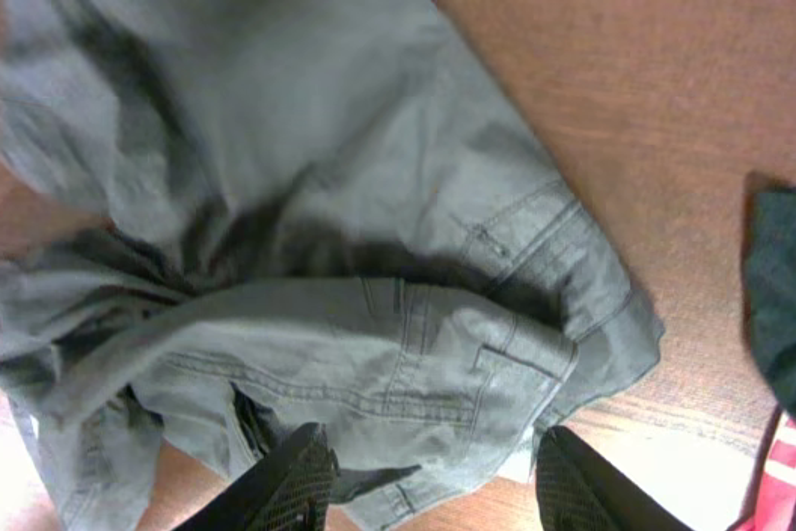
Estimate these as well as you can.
Q: need the TCP aimed at the grey fabric shirt at (297, 145), camera frame up or down? Use a full sentence.
A: Per the wrist feed, pointing the jaws at the grey fabric shirt at (297, 145) needs a move up.
Q: How far do the fingertips need to slide left or right to match up with the grey fabric shirt at (297, 145)? Measure in metres. Use a full sentence.
A: I need to move sideways to line up with the grey fabric shirt at (297, 145), and the move is 0.089 meters to the left.
Q: From where this photo was taken, how far away is the grey fabric shirt at (297, 145)? Measure in metres. Use a full sentence.
A: The image puts the grey fabric shirt at (297, 145) at a depth of 0.315 meters.
